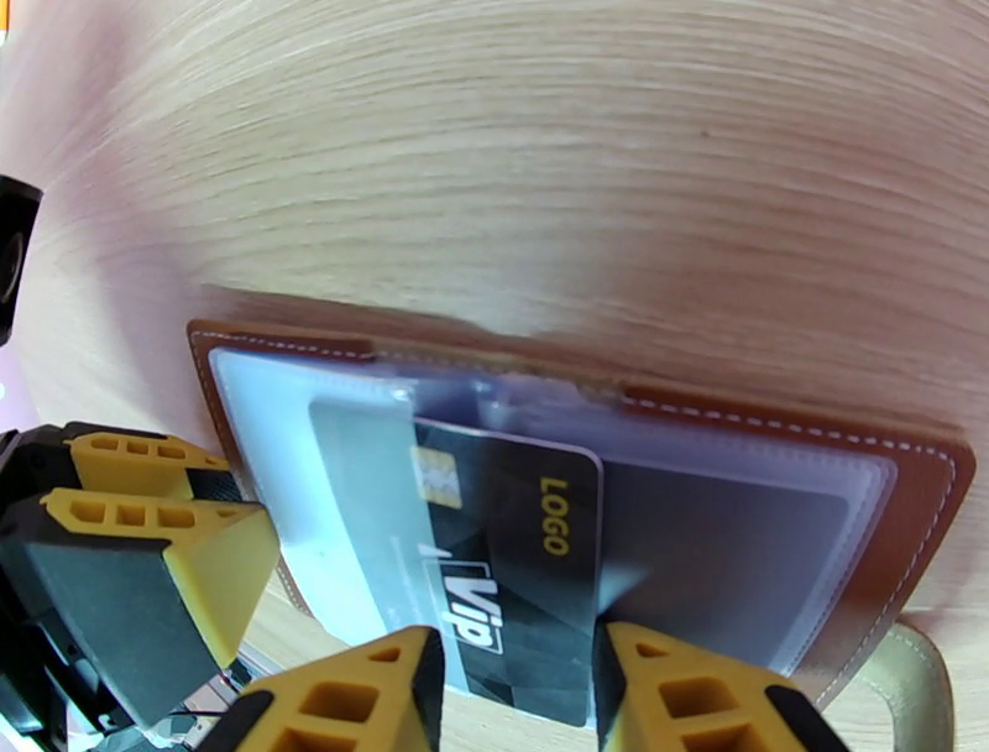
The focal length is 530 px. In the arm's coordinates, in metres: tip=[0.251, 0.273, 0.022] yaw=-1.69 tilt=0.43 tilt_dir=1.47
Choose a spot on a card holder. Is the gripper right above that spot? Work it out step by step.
Card holder: at (921, 495)
Spot straight below the gripper: (533, 627)
Offset right in the image ~ 0.060 m
Offset up in the image ~ 0.043 m
Image right, in the arm's axes = (cos(yaw), sin(yaw)) = (cos(-1.69), sin(-1.69)) = (-0.119, -0.993)
Image up, in the arm's axes = (-sin(yaw), cos(yaw)) = (0.993, -0.119)
Move = offset right * image right + offset up * image up = 0.060 * (-0.119, -0.993) + 0.043 * (0.993, -0.119) = (0.036, -0.065) m
Target = tip + move = (0.251, 0.273) + (0.036, -0.065) = (0.287, 0.208) m
Length of the move = sqrt(0.036**2 + (-0.065)**2) = 0.074 m
Lined up (within 0.02 m)? 0.074 >= 0.02, so no
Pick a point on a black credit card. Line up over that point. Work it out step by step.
Black credit card: at (518, 555)
Spot straight below the gripper: (533, 627)
Offset right in the image ~ -0.004 m
Offset up in the image ~ 0.019 m
Image right, in the arm's axes = (cos(yaw), sin(yaw)) = (cos(-1.69), sin(-1.69)) = (-0.119, -0.993)
Image up, in the arm's axes = (-sin(yaw), cos(yaw)) = (0.993, -0.119)
Move = offset right * image right + offset up * image up = -0.004 * (-0.119, -0.993) + 0.019 * (0.993, -0.119) = (0.019, 0.002) m
Target = tip + move = (0.251, 0.273) + (0.019, 0.002) = (0.270, 0.275) m
Length of the move = sqrt(0.019**2 + 0.002**2) = 0.019 m
Lined up before moving (within 0.02 m)? 0.019 < 0.02, so yes
